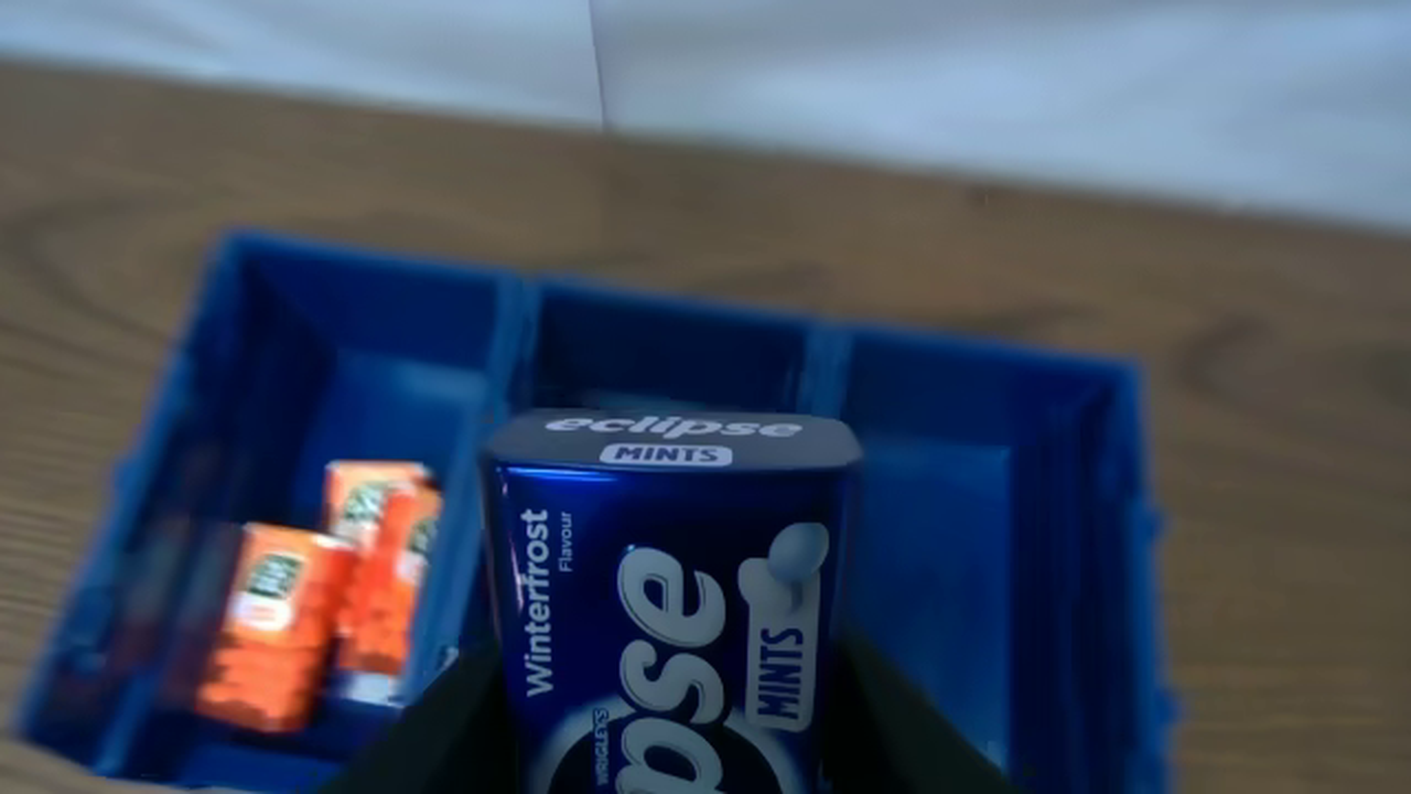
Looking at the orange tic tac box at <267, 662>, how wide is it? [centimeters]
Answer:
3.6 centimetres.
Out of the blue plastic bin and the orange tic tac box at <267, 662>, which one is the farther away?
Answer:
The blue plastic bin.
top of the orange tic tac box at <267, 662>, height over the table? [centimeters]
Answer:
3.6 centimetres.
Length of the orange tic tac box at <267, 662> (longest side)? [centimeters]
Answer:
6.5 centimetres.
